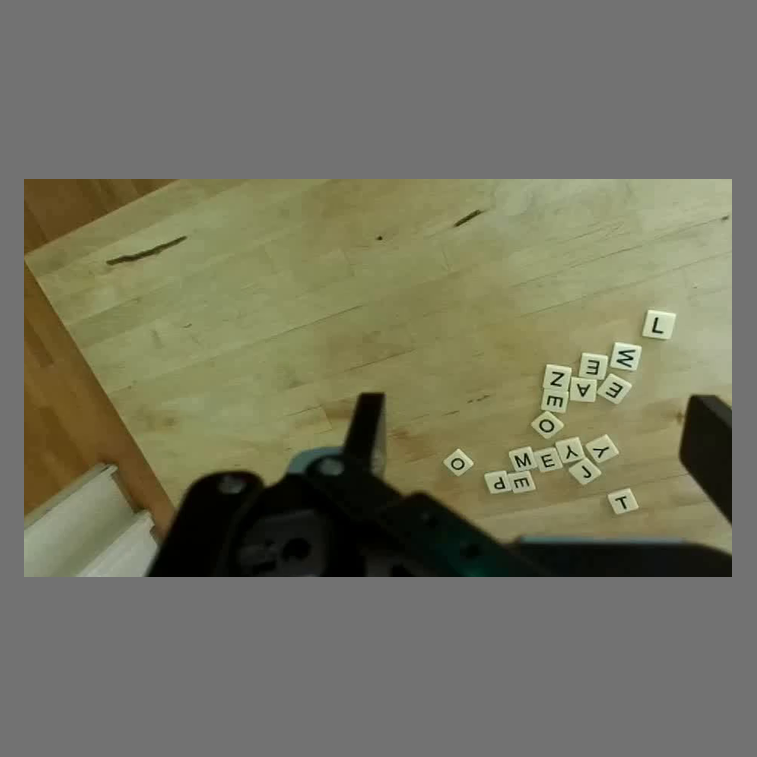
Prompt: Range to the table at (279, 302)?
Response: 457 mm.

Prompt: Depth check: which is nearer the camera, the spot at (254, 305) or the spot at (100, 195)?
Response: The spot at (254, 305).

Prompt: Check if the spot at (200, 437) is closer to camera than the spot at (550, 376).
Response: No.

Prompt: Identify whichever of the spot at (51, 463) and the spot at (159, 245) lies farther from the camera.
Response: The spot at (51, 463).

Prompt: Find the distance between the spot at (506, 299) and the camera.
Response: 398 mm.

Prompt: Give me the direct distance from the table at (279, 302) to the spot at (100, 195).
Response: 1280 mm.

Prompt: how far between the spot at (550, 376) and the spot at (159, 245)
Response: 331 mm.

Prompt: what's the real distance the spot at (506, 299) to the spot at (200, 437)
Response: 316 mm.

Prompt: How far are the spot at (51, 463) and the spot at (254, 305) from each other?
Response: 1943 mm.

